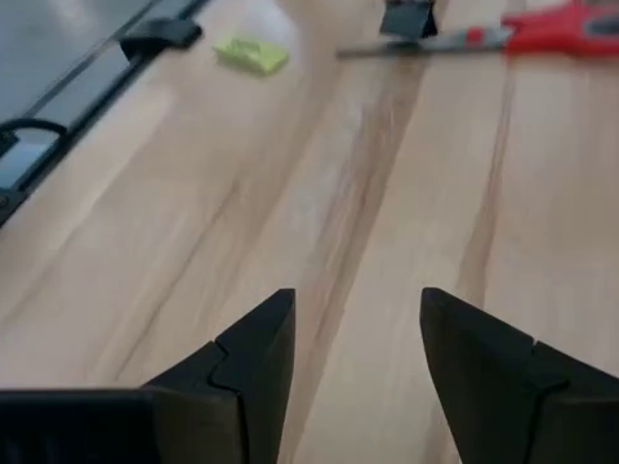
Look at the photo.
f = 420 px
Please estimate the fingertips' distance from the clip near (409, 19). Round it.
Roughly 20 centimeters
